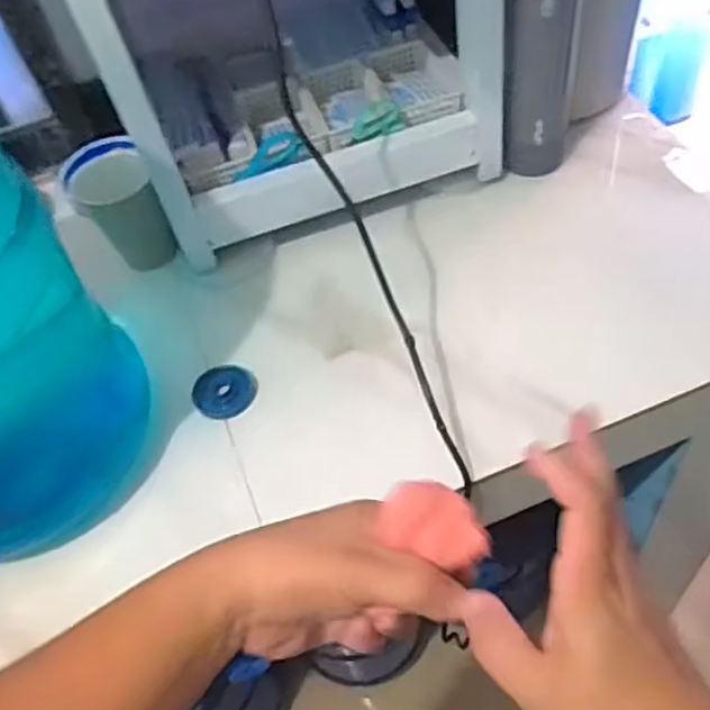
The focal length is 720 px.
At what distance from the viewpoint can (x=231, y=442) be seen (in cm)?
66.7

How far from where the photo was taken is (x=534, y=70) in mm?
741

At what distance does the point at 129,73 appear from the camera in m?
0.63

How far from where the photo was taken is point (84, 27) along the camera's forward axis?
589 mm

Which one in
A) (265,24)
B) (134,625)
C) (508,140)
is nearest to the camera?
(134,625)

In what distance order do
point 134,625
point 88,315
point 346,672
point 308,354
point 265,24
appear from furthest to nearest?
1. point 346,672
2. point 265,24
3. point 308,354
4. point 88,315
5. point 134,625

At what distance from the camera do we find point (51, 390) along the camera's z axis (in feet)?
2.04

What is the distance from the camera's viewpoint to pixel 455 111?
2.563ft

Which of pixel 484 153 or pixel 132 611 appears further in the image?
pixel 484 153

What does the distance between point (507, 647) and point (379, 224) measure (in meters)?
0.56

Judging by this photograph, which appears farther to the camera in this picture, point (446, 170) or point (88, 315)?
point (446, 170)

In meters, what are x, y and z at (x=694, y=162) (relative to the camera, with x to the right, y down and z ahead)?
(1.170, -0.661, 2.437)

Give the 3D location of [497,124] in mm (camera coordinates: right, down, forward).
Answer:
(152, -242, 772)

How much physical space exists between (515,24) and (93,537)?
24.27 inches

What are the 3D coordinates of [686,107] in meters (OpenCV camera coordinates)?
(1.114, -0.827, 2.394)

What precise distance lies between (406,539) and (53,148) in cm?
75.9

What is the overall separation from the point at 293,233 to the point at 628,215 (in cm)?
42.2

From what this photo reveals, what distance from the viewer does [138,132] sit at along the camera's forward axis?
0.66m

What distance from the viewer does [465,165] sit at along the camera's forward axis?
2.635 feet

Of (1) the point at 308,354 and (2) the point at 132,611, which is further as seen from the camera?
(1) the point at 308,354

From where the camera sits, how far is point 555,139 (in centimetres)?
81.6

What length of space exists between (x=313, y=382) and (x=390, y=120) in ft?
0.96

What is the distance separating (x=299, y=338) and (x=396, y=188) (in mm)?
211
